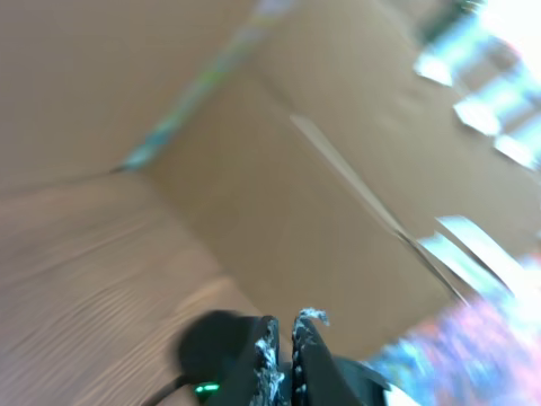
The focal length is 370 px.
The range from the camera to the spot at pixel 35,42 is 50 cm.
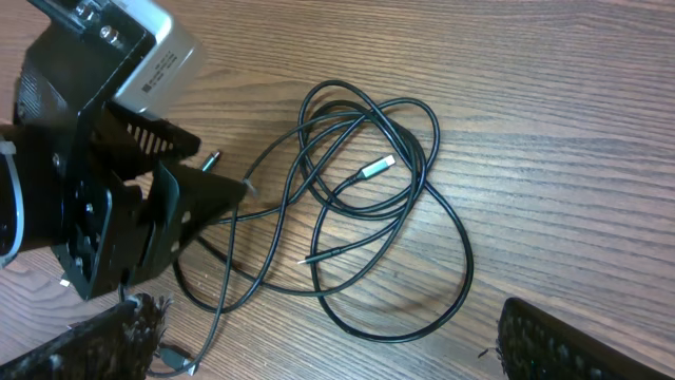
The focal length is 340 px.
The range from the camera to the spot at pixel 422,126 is 28 cm.
